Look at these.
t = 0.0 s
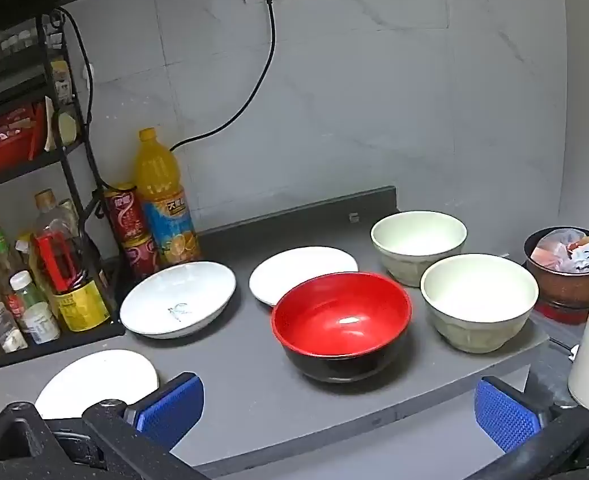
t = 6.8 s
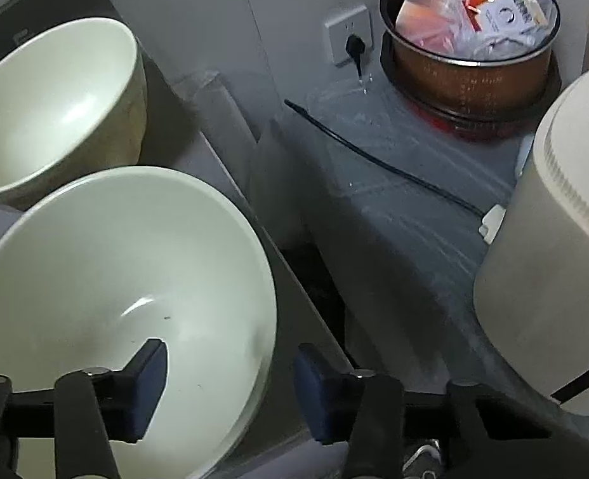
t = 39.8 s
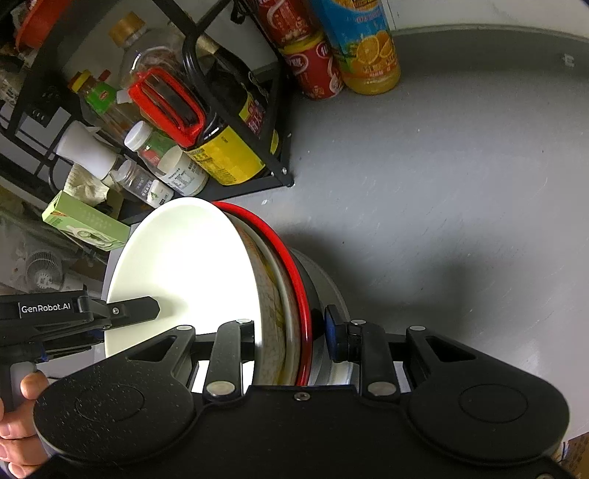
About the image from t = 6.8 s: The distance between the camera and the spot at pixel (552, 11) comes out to 43.0cm.
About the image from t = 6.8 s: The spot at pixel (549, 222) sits 26.1cm from the camera.
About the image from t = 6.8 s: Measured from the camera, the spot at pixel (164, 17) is 51.9cm away.
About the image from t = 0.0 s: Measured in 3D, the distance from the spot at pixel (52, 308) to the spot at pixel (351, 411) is 52.8cm.
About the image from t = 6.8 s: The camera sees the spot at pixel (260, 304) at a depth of 16.5cm.
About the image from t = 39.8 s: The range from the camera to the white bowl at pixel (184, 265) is 17.2cm.
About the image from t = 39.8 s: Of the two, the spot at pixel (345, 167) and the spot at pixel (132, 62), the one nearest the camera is the spot at pixel (132, 62).
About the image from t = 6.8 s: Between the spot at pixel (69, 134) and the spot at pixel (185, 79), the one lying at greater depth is the spot at pixel (185, 79).
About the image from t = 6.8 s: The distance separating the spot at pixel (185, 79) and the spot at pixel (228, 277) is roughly 48.5cm.
